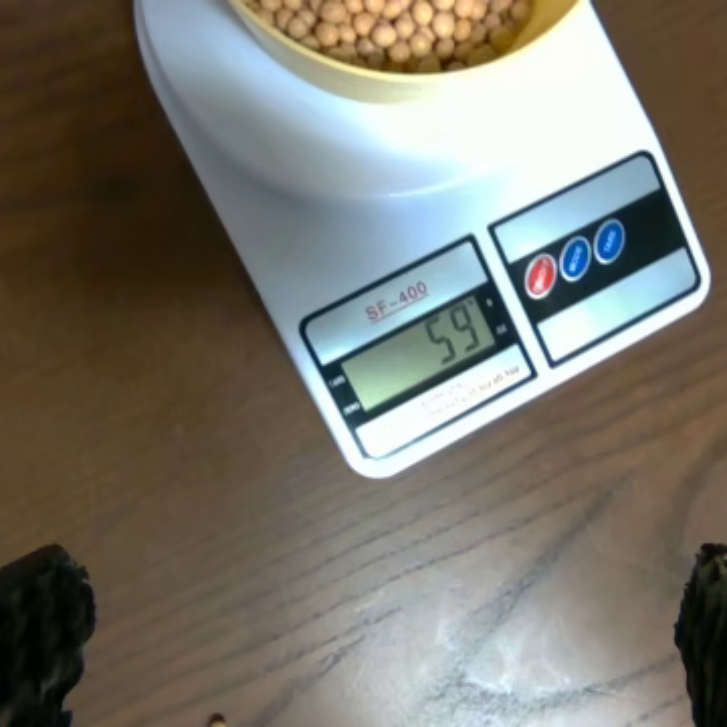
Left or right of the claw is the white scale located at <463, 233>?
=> right
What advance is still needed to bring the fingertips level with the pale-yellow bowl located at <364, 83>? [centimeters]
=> about 12.2 cm
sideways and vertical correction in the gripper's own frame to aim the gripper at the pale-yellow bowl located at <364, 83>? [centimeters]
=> 0.8 cm left, 6.2 cm up
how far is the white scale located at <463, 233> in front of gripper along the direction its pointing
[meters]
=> about 0.150 m
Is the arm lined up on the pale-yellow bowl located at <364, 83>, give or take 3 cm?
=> no
